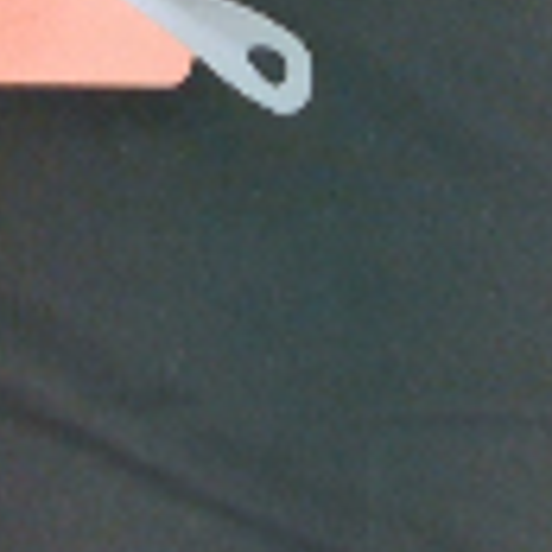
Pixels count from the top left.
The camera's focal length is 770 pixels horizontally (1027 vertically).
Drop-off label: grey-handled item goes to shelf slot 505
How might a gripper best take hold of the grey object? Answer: Pinch it across the sides of the handle
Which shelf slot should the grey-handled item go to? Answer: Slot 505
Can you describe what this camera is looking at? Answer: Most of the view is a dark, slightly wrinkled cloth. In the upper left, a flat pinkish-orange item with a rounded corner is partly visible, and a light grey handle with a hole in its end sticks out past it.
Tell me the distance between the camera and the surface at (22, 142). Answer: 32.6 centimeters
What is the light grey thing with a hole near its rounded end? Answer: A handle of some utensil or pan
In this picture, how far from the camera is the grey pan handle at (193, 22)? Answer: 22.9 centimeters
